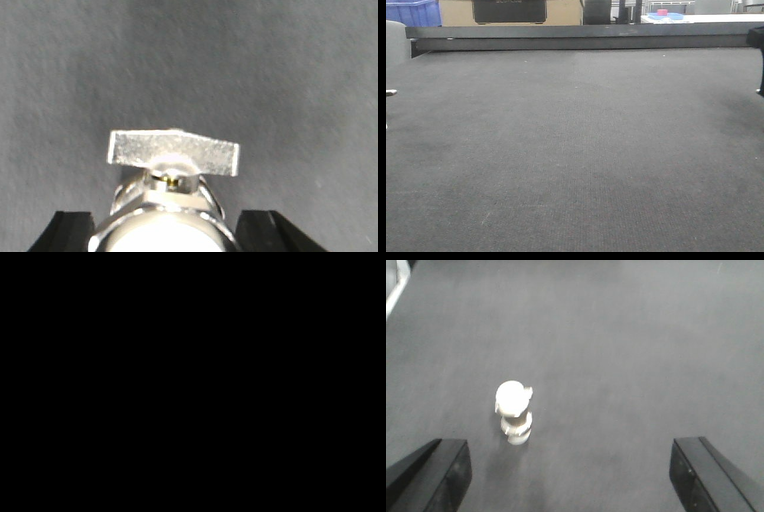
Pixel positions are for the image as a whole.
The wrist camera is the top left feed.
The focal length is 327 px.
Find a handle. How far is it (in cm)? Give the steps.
Location: (173, 153)
Opposite edges: (108, 147), (239, 158)
Size in pixels = sqrt((239 - 108)^2 + (158 - 147)^2) = 131 px
True size ≈ 5.0 cm
Depth = focal length * true size / size in pixels = 327 * 5.0 / 131 = 12.5 cm
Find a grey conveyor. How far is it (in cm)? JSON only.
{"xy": [54, 78], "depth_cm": 17.7}
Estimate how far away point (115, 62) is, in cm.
17.5
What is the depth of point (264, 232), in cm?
9.8
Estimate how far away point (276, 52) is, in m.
0.172
